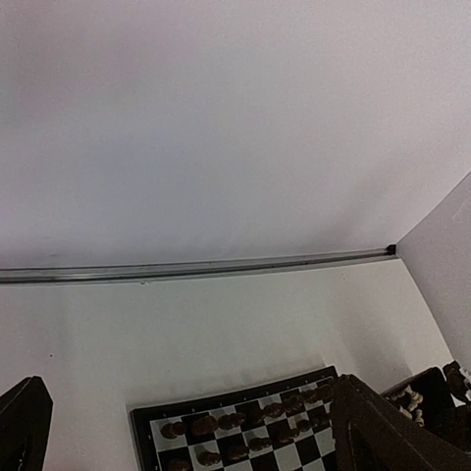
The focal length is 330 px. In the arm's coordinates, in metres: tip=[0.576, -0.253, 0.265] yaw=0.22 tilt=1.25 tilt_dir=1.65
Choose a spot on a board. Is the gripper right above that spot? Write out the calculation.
Board: pixel (311, 451)
Going straight down, the gripper lands at: (88, 455)
Error right in the image ≈ 0.248 m
Error up in the image ≈ 0.009 m
Image right, in the arm's axes = (cos(yaw), sin(yaw)) = (cos(0.22), sin(0.22)) = (0.976, 0.218)
Image up, in the arm's axes = (-sin(yaw), cos(yaw)) = (-0.218, 0.976)
Move = error right * image right + error up * image up = 0.248 * (0.976, 0.218) + 0.009 * (-0.218, 0.976) = (0.240, 0.063) m
Goal = tip + move = (0.576, -0.253) + (0.240, 0.063) = (0.816, -0.190) m
Length of the move = sqrt(0.240^2 + 0.063^2) = 0.248 m
Lined up (within 0.02 m)? 0.248 >= 0.02, so no
